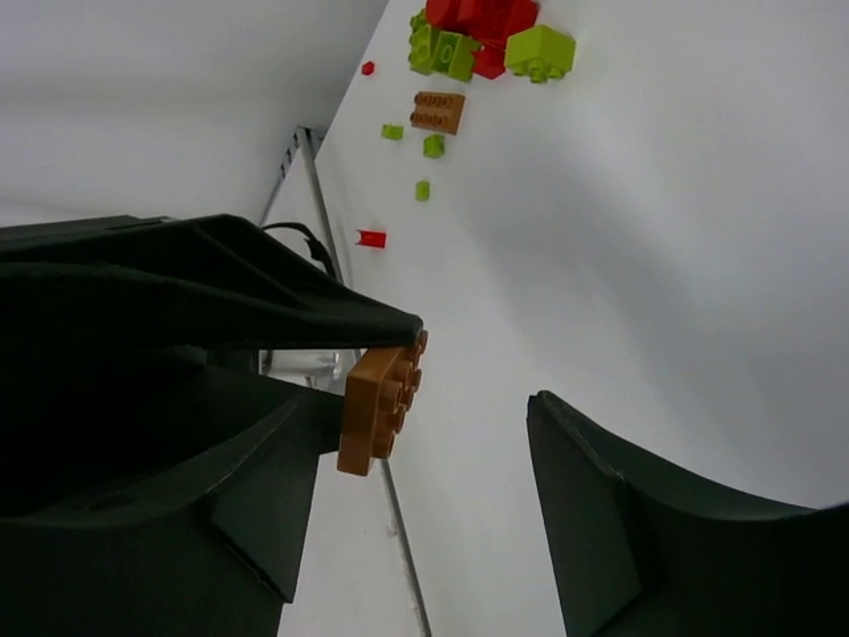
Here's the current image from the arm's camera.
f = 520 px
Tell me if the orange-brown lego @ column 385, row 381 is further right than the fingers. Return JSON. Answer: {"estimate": false}
